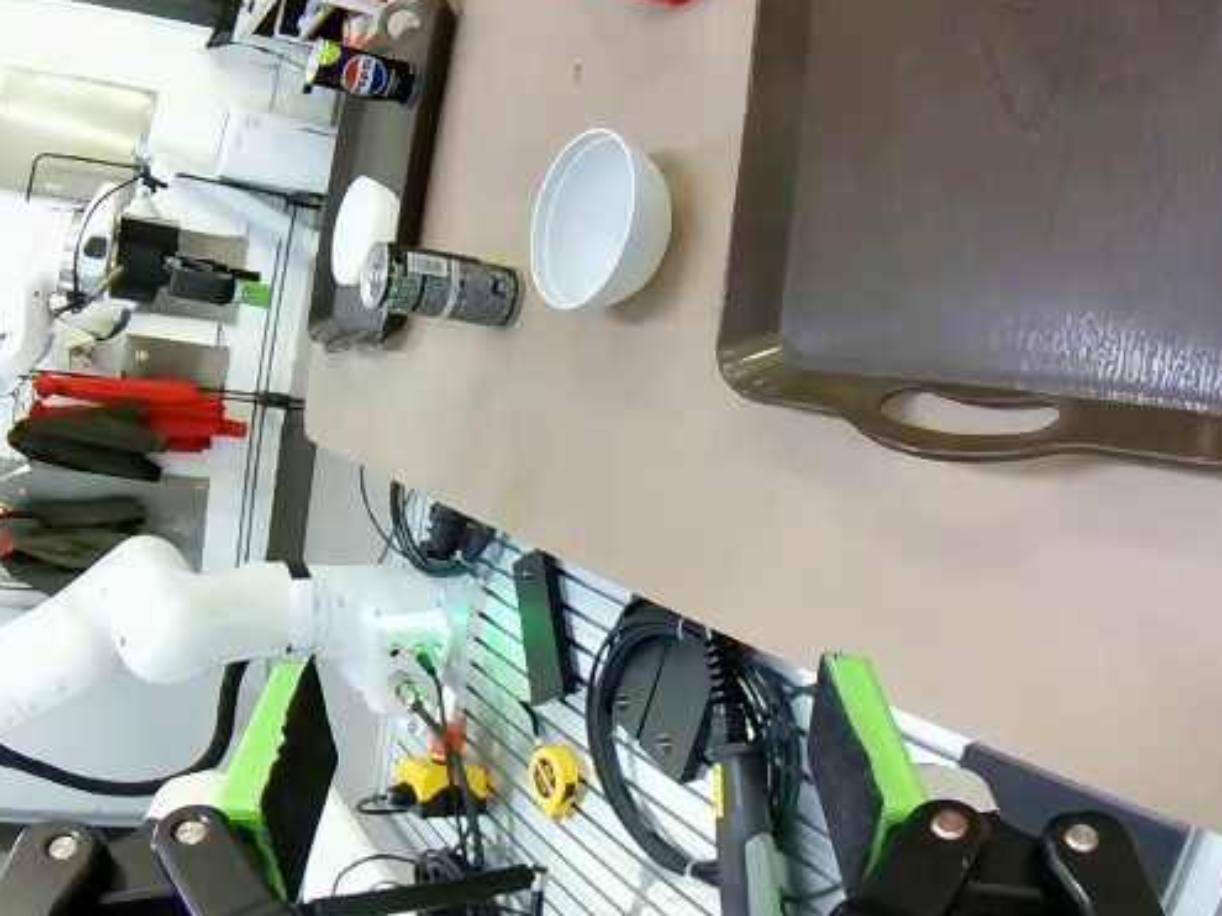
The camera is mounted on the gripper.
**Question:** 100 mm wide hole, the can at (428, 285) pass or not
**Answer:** yes

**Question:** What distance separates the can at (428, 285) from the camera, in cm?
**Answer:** The can at (428, 285) appears at a camera distance of 64.3 cm.

